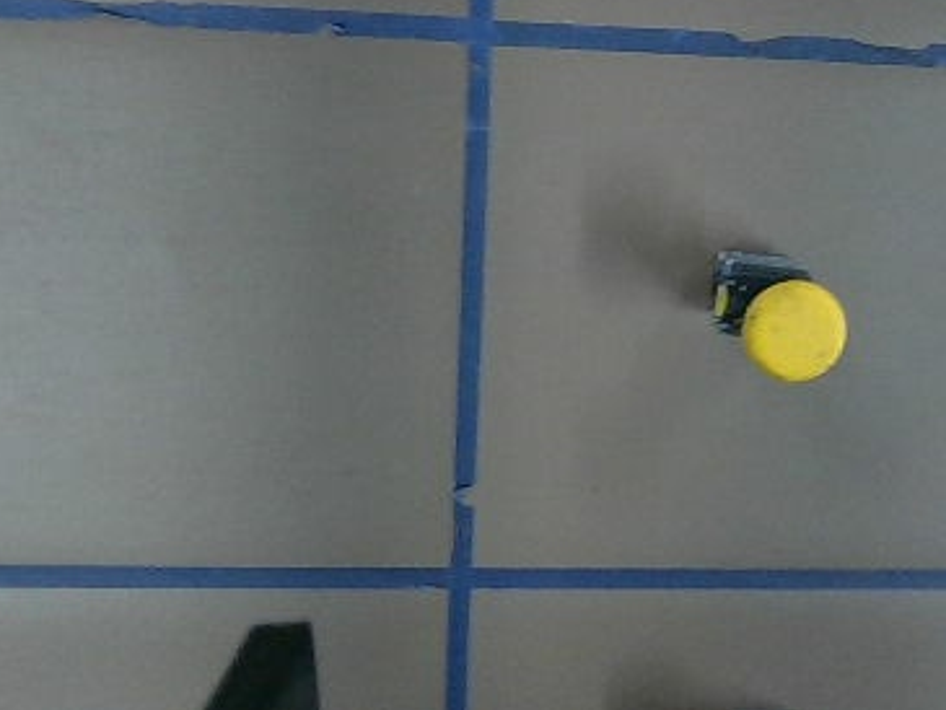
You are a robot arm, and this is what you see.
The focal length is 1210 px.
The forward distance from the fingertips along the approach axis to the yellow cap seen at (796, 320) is 0.285m.
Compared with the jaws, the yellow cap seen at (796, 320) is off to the right.
